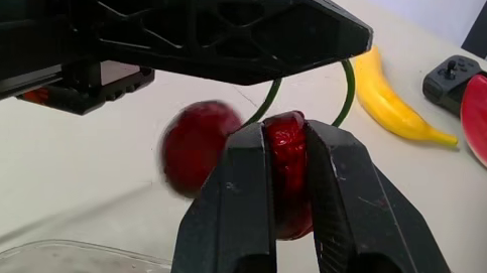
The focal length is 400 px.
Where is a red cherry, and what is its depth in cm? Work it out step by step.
Position in the image: (194, 139)
Edges: (168, 183), (220, 101)
Apparent size = √((220 - 168)² + (183 - 101)²) = 97 px
Real size ≈ 2.6 cm
Distance from the camera = focal length × real size / apparent size = 400 × 2.6 / 97 = 10.7 cm
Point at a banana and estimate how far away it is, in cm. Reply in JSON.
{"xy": [380, 101], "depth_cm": 42.4}
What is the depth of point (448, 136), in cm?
40.9
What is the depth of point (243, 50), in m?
0.096
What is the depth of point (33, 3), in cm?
9.7
